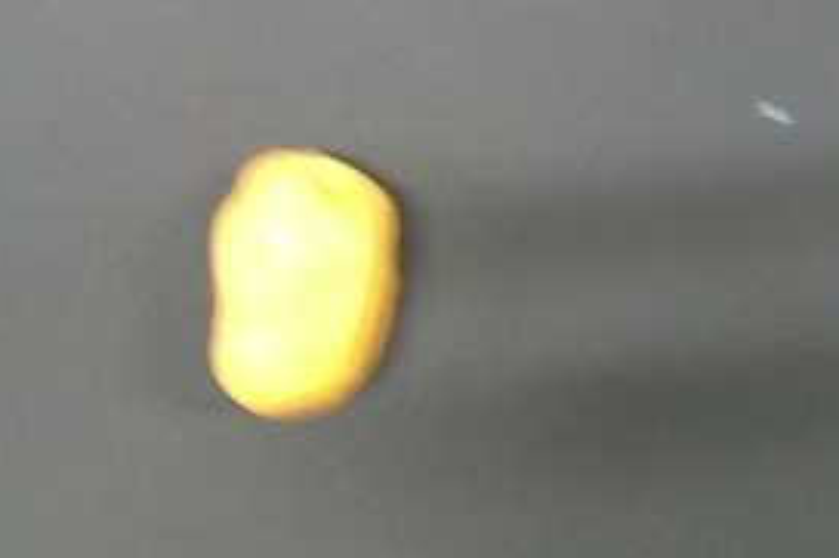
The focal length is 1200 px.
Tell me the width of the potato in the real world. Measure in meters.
0.068 meters

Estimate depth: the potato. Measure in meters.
0.400 meters

